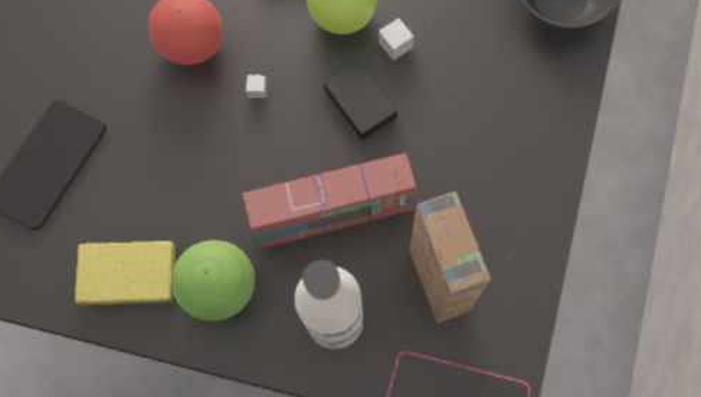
depth of point (x=350, y=163)
Report lengths in m. Reply in plain English.
Answer: The camera sees point (x=350, y=163) at a depth of 0.94 metres.
depth of the box @ (x=330, y=200)
Report lengths in m. Reply in plain English.
Answer: The camera sees the box @ (x=330, y=200) at a depth of 0.84 metres.
depth of point (x=357, y=304)
Report lengths in m. Reply in plain English.
Answer: The camera sees point (x=357, y=304) at a depth of 0.75 metres.
